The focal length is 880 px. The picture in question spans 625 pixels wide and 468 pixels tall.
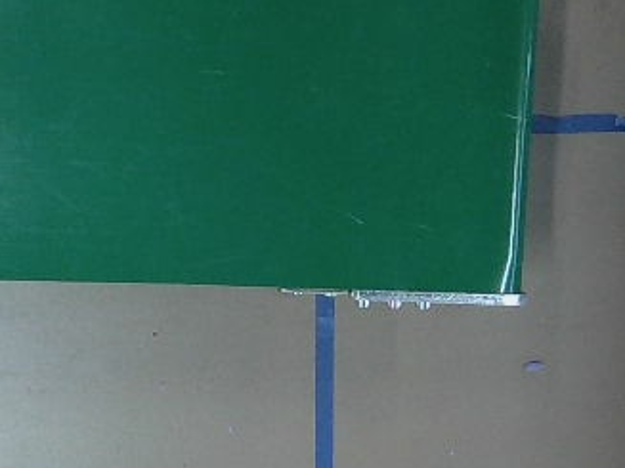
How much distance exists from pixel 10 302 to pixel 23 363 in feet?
0.114

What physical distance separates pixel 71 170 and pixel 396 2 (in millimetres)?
166

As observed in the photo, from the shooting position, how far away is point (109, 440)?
48.2 centimetres

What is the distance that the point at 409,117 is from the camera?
41.1 centimetres

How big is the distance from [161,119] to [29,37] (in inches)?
2.77

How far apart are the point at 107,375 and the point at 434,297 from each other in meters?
0.185

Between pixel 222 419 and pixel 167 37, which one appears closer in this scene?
pixel 167 37

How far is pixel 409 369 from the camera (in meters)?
0.493

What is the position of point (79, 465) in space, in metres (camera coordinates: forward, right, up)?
(0.482, -0.130, -0.129)

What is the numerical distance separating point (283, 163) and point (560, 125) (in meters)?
0.167

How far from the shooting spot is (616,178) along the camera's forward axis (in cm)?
49.3

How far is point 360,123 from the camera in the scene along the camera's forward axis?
410 mm

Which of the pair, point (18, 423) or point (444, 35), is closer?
point (444, 35)

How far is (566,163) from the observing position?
0.489 metres

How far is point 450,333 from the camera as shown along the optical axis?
1.619ft

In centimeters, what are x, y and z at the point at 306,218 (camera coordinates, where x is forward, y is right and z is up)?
(41.1, -0.3, 0.7)

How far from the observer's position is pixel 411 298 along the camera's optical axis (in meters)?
0.421

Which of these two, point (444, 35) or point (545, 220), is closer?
point (444, 35)

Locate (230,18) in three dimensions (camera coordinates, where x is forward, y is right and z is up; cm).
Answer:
(39.8, -3.7, 9.8)

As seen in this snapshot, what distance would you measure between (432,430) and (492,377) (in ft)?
0.144

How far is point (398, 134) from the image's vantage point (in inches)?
16.21
